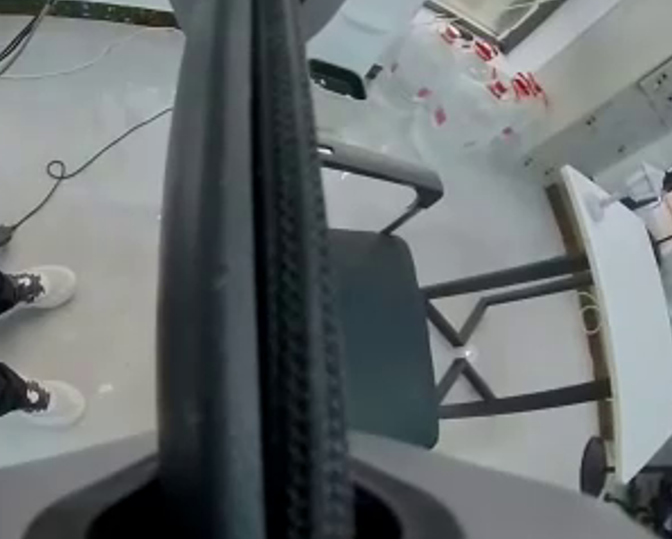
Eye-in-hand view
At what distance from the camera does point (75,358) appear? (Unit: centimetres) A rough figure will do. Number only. 75
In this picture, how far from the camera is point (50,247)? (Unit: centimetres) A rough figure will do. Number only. 78
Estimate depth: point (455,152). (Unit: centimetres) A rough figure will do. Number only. 171
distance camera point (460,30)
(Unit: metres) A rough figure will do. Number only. 1.57
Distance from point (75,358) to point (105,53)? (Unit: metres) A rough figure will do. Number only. 1.18
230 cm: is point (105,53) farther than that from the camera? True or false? False
